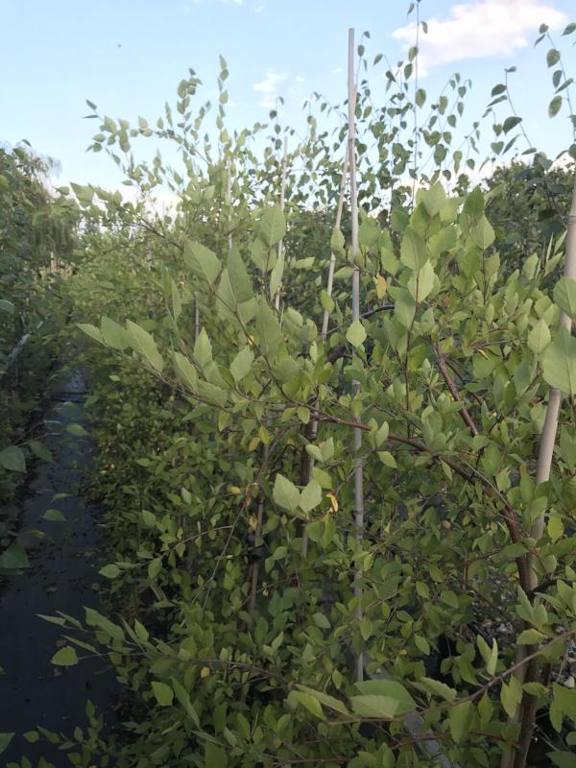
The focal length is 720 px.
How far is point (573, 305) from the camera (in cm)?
80.7
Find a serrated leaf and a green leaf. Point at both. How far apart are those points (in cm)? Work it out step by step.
Serrated leaf: at (144, 345), depth: about 86.9 cm
Green leaf: at (268, 328), depth: about 84.5 cm
Difference across the image: about 15.1 cm
Depth difference = 86.9 - 84.5 = 2.4 cm
Straight-line distance = sqrt(difference across the image^2 + depth difference^2) = sqrt(15.1^2 + 2.4^2) = 15.3 cm
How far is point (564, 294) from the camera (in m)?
0.81
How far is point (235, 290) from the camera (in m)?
0.84
